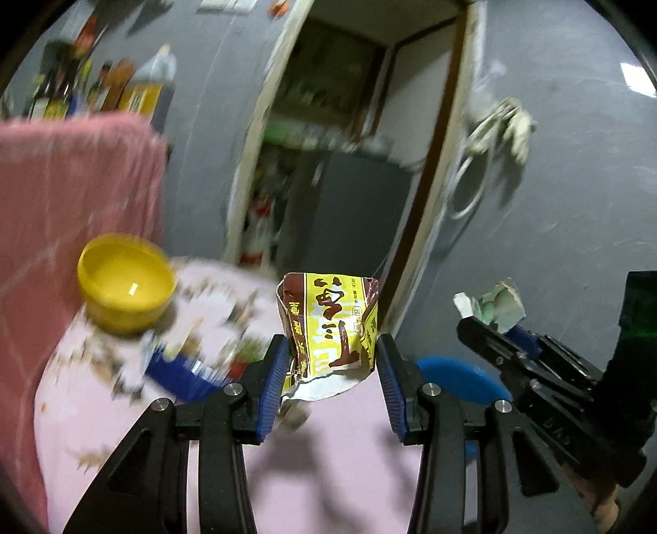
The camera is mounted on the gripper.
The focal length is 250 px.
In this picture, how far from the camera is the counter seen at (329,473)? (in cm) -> 18.2 centimetres
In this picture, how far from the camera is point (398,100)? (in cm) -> 142.1 centimetres
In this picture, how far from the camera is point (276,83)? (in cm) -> 55.4 centimetres
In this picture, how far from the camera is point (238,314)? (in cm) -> 33.9 centimetres
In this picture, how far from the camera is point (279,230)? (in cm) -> 165.2 centimetres
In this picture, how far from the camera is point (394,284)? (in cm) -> 108.3 centimetres
